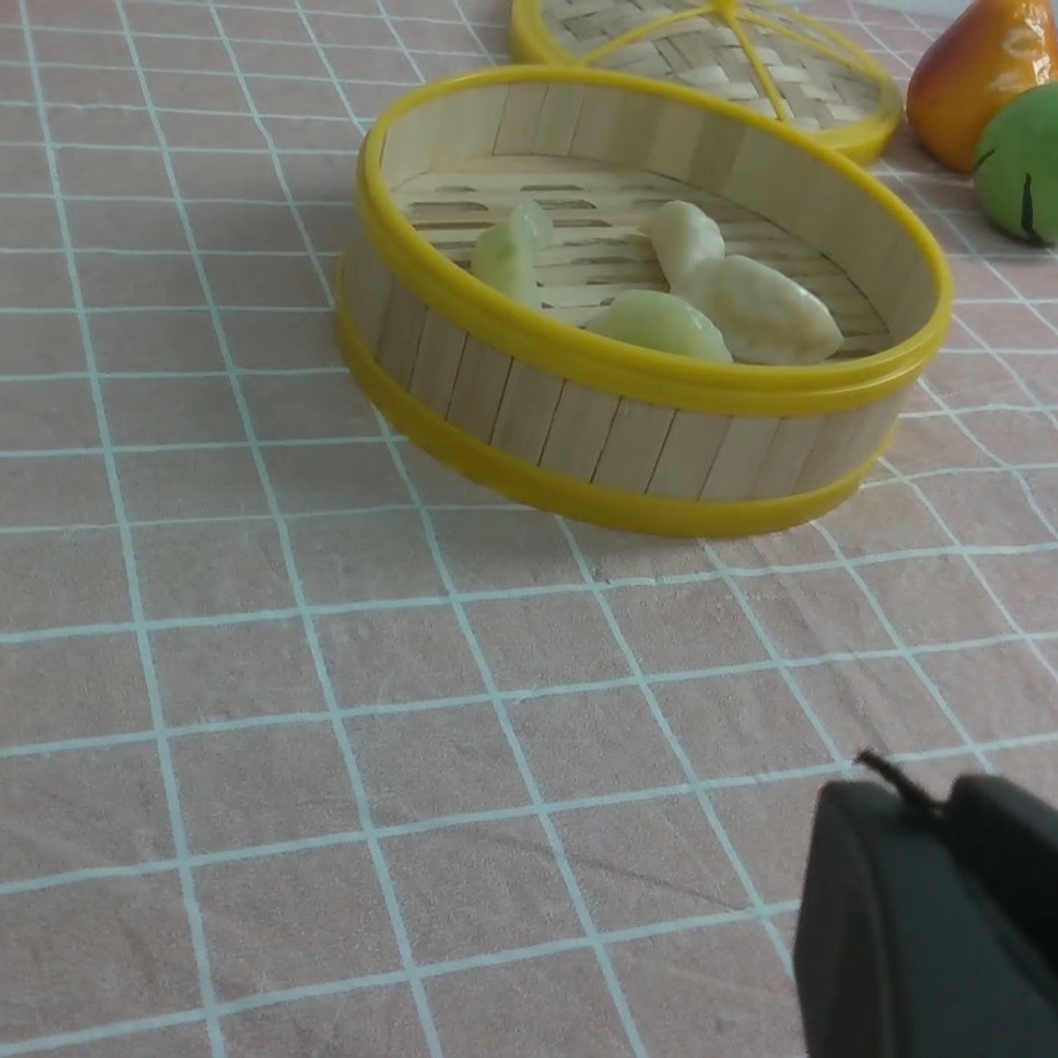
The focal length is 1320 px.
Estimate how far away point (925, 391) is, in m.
0.568
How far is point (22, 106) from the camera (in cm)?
59.6
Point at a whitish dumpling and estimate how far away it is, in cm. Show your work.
Location: (650, 318)
Edge pixels: (607, 308), (722, 337)
Span in the image = √((722 − 607)² + (337 − 308)²) = 119 px
True span ≈ 4.1 cm
Depth = focal length × true span / span in the image = 1320 × 4.1 / 119 = 45.5 cm
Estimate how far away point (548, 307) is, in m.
0.496
